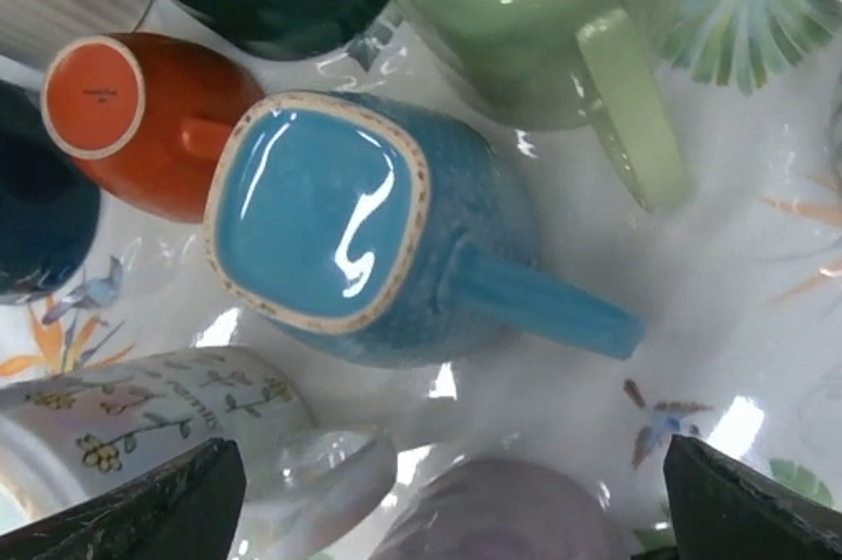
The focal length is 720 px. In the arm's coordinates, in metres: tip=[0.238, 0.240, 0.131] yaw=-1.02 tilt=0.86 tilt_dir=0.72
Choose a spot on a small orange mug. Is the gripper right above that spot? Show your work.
Small orange mug: at (146, 96)
Spot straight below the gripper: (516, 405)
Gap right in the picture ~ -0.106 m
Gap up in the picture ~ 0.097 m
Picture right, in the arm's axes = (cos(yaw), sin(yaw)) = (cos(-1.02), sin(-1.02)) = (0.523, -0.852)
Picture up, in the arm's axes = (-sin(yaw), cos(yaw)) = (0.852, 0.523)
Move = gap right * picture right + gap up * picture up = -0.106 * (0.523, -0.852) + 0.097 * (0.852, 0.523) = (0.027, 0.141) m
New position = tip + move = (0.238, 0.240) + (0.027, 0.141) = (0.265, 0.381) m
Length of the move = sqrt(0.027**2 + 0.141**2) = 0.144 m
Lined up (within 0.02 m)? 0.144 >= 0.02, so no
